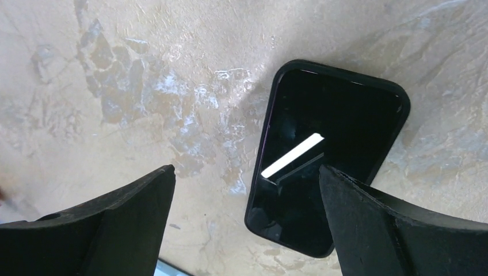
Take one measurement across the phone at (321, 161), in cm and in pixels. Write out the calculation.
Real size ≈ 7.4 cm
Endpoints: (259, 146), (374, 174)
Size in pixels = √((374 - 259)² + (174 - 146)²) = 118 px
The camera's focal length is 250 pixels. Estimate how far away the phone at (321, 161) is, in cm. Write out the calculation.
Distance = focal length × real size / size in pixels = 250 × 7.4 / 118 = 15.7 cm
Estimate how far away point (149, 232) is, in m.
0.110
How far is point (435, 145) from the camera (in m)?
0.142
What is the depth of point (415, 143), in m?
0.146
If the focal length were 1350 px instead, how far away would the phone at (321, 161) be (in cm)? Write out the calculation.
Distance = focal length × real size / size in pixels = 1350 × 7.4 / 118 = 84.7 cm
